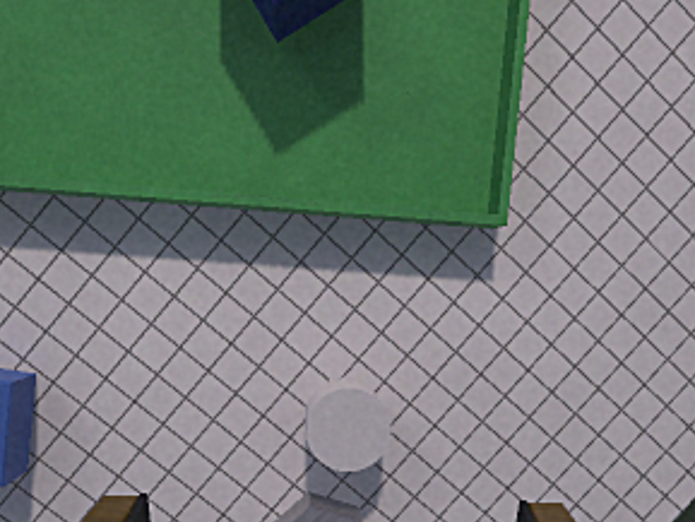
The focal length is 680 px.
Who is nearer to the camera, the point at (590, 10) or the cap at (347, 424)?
the cap at (347, 424)

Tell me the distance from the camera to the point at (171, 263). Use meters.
approx. 0.228 meters

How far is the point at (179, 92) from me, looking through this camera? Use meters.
approx. 0.228 meters

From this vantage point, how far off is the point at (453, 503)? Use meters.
approx. 0.233 meters

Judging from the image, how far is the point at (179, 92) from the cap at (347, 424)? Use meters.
approx. 0.116 meters

